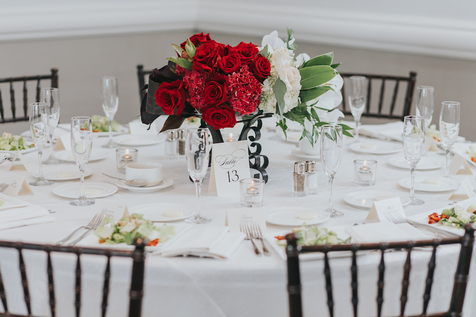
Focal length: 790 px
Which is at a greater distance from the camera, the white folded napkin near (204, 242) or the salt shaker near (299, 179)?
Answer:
the salt shaker
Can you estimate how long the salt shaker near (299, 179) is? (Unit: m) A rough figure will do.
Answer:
about 0.1 m
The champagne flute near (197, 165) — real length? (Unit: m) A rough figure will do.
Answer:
about 0.2 m
